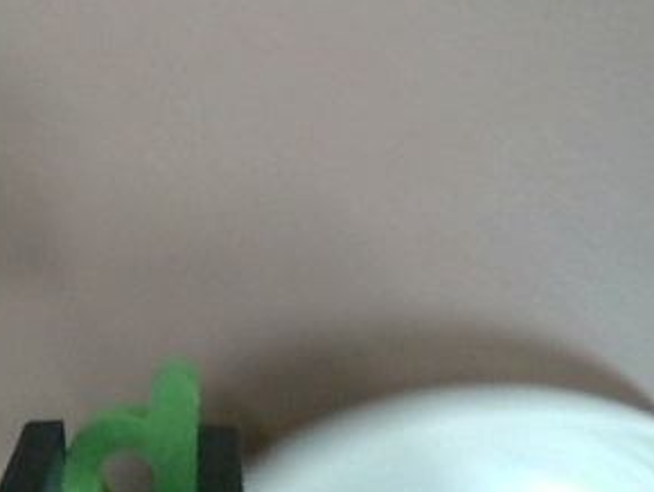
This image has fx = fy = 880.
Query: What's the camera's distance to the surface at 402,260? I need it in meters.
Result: 0.238
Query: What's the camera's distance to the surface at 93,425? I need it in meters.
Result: 0.156
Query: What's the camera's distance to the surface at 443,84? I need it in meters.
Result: 0.228
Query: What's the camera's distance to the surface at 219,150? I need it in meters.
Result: 0.223
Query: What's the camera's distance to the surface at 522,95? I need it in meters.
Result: 0.232
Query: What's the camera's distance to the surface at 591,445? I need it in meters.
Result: 0.243
